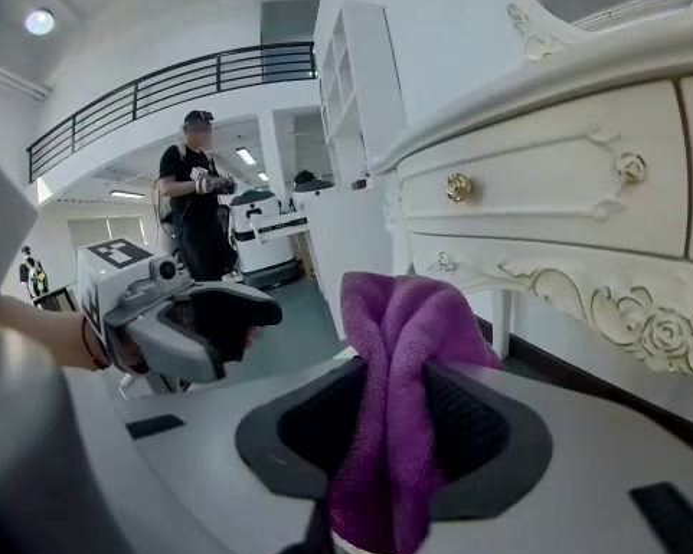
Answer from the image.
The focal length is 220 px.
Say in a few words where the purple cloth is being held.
between the gripper's jaws
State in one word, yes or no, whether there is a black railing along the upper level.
Yes
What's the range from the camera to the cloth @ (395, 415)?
0.10 m
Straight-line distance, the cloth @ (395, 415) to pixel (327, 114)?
1.94 m
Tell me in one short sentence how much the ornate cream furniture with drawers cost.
I can't tell its price from the photo.
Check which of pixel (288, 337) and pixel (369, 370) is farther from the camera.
pixel (288, 337)
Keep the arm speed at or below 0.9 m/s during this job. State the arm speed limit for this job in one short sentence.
The arm speed limit is 0.9 m/s.
